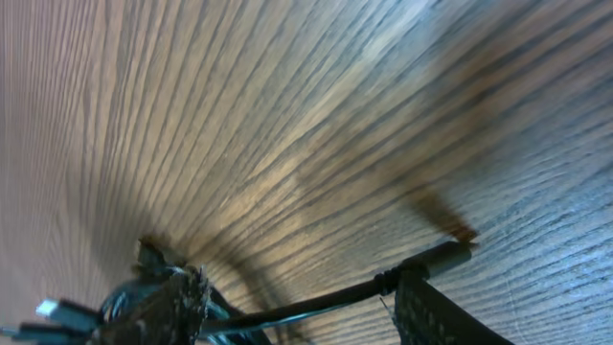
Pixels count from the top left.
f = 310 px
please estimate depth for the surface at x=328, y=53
I'd say 11.5 cm.
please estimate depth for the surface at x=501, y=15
I'd say 8.7 cm.
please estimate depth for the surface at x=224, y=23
I'd say 13.2 cm.
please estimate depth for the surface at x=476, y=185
I'd say 10.8 cm.
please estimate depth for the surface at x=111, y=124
I'd say 20.1 cm.
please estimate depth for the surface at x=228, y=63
I'd say 13.8 cm.
